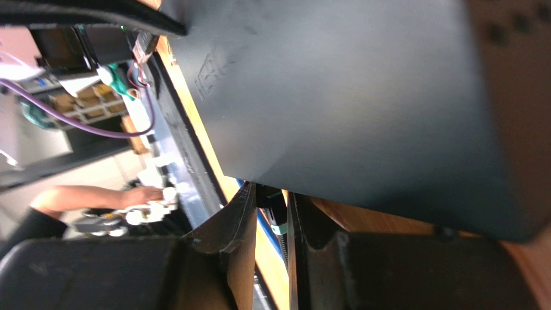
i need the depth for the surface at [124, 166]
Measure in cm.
422.2

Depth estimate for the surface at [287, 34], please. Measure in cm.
6.5

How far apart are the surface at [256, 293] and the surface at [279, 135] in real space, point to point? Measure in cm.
32.4

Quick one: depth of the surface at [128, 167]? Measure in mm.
4239

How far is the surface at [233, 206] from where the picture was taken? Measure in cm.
10.2

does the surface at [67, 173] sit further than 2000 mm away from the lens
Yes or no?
Yes

